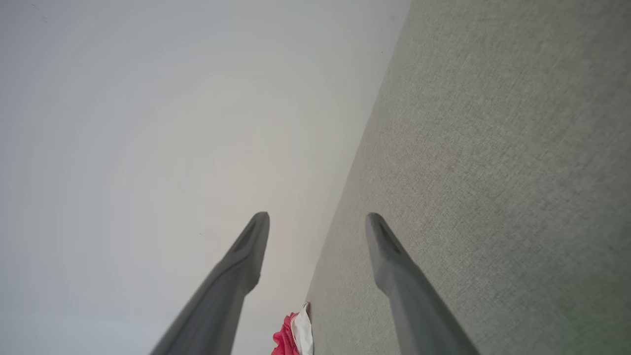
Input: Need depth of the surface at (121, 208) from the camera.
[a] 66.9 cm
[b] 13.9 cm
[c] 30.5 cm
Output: a
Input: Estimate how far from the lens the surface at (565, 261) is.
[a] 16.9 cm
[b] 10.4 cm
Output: b
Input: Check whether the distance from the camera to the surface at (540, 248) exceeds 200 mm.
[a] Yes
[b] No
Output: b
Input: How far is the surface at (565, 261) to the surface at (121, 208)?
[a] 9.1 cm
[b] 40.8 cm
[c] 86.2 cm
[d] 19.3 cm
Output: c
